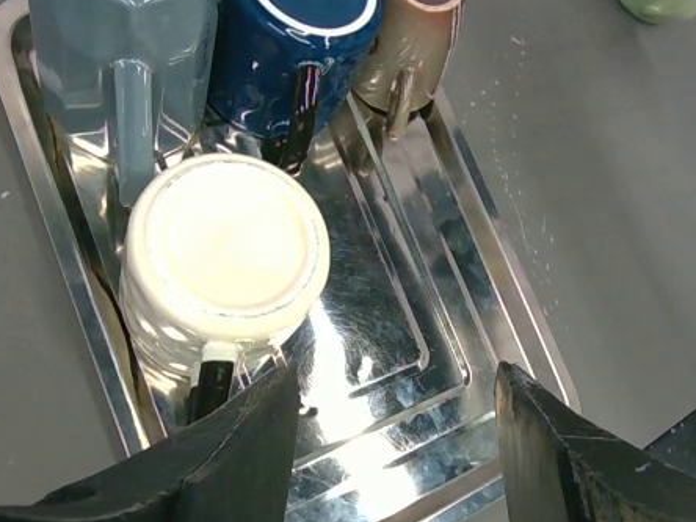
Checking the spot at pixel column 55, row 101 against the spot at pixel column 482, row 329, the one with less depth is the spot at pixel column 55, row 101.
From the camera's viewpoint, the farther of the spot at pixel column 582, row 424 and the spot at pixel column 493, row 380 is the spot at pixel column 493, row 380.
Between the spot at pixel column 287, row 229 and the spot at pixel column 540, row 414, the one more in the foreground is the spot at pixel column 540, row 414.
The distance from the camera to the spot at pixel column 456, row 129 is 0.423 metres.
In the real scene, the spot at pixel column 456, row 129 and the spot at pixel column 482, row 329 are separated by 0.140 metres, point to point.
